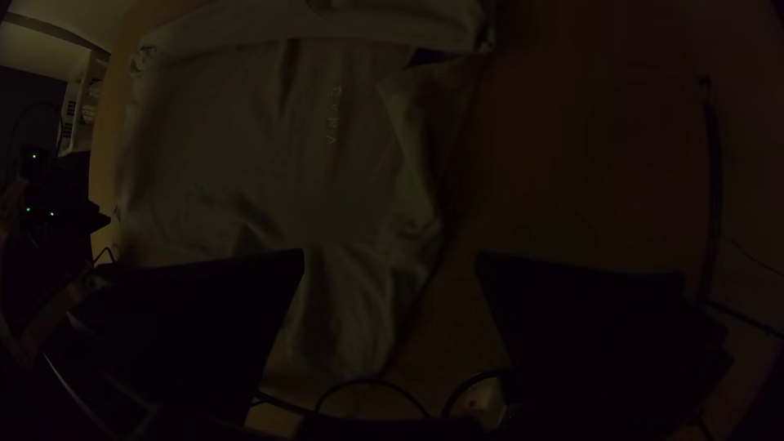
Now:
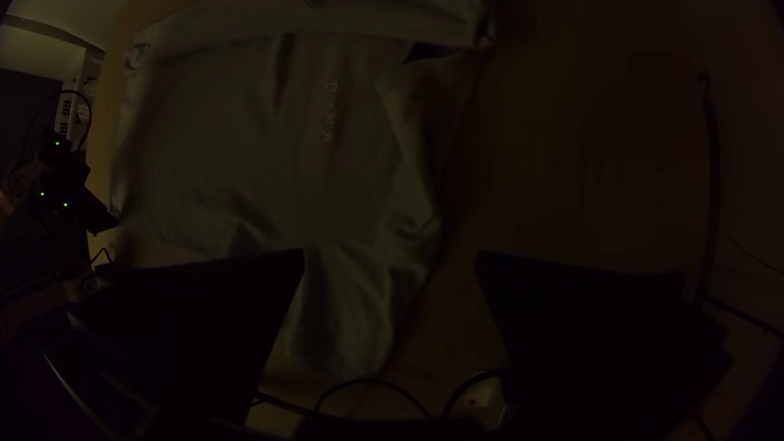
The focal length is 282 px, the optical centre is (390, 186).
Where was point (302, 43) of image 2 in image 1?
[307, 48]
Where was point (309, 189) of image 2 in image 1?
[312, 191]
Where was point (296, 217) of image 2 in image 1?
[299, 218]
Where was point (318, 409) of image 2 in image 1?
[319, 409]
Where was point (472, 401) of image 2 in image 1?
[472, 402]
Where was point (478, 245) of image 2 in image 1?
[479, 246]
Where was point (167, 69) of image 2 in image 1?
[173, 71]
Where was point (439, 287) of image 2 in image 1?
[440, 288]
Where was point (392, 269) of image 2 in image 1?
[393, 270]
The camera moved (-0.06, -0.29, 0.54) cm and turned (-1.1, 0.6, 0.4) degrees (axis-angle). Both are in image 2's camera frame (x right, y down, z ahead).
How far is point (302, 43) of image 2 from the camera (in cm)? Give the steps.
Same point in image 1: (307, 48)
Lens distortion: too large to triangulate
Depth by eye ≈ 25.4 cm
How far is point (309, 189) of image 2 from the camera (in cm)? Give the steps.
Same point in image 1: (312, 191)
Lens distortion: small
With the camera's turn undone = (312, 191) rotated by (1.1, -0.6, -0.4) degrees = (309, 186)
Shift in y = 186 - 189 = -3 px, too small to triangulate
Depth by eye ≈ 25.4 cm
